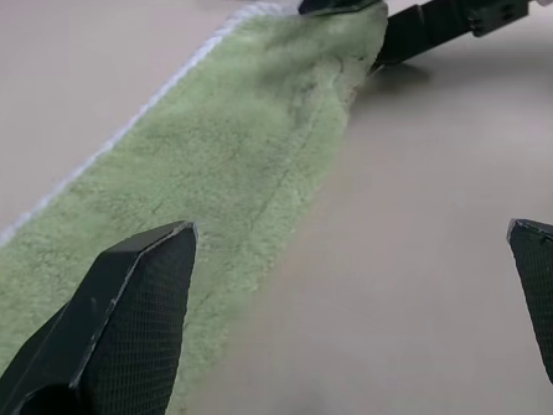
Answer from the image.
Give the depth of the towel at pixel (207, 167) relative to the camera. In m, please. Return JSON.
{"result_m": 0.225}

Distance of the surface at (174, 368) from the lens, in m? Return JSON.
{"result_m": 0.089}

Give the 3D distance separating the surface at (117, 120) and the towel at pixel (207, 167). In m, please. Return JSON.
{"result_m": 0.073}

